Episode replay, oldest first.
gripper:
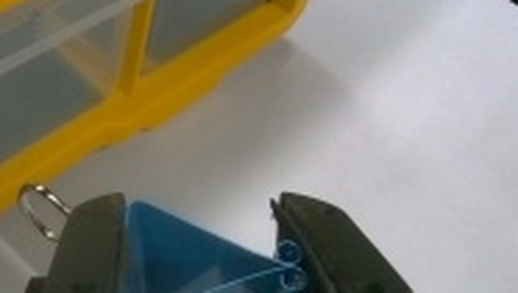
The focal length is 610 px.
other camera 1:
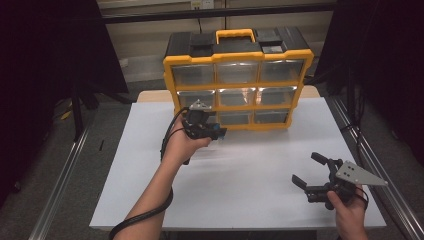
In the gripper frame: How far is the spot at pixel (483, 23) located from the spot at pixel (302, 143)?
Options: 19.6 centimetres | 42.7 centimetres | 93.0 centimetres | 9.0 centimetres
19.6 centimetres
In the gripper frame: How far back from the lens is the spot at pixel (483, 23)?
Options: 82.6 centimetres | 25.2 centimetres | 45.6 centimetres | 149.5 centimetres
45.6 centimetres
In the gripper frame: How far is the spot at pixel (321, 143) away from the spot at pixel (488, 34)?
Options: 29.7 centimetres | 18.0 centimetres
18.0 centimetres
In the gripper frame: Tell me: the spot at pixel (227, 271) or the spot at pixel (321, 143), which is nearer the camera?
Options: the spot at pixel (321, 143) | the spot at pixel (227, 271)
the spot at pixel (227, 271)
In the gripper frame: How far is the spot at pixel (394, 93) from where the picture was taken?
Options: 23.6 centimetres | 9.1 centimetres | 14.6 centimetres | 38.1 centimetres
38.1 centimetres
